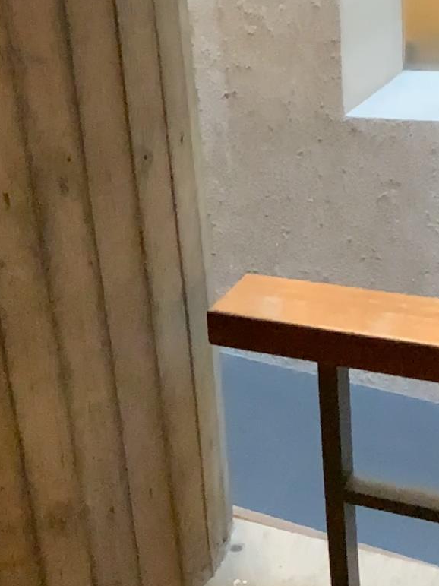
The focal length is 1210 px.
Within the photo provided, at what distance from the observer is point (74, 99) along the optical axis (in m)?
1.29

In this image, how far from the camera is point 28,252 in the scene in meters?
1.33

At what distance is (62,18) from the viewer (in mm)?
1252

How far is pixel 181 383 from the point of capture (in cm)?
152

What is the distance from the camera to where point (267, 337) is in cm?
140

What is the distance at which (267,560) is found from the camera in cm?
171

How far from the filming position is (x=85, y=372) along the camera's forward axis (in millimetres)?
1411

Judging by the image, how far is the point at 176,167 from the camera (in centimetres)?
145

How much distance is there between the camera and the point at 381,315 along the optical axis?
1.37 meters
